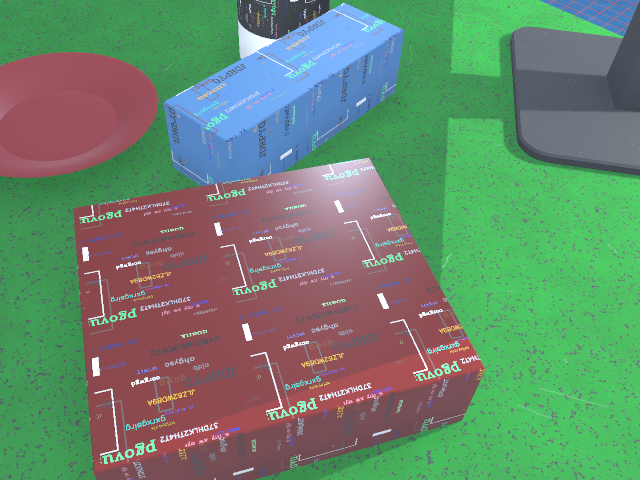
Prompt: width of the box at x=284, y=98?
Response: About 93 mm

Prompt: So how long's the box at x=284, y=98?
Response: About 230 mm

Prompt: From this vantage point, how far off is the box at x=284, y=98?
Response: About 483 mm

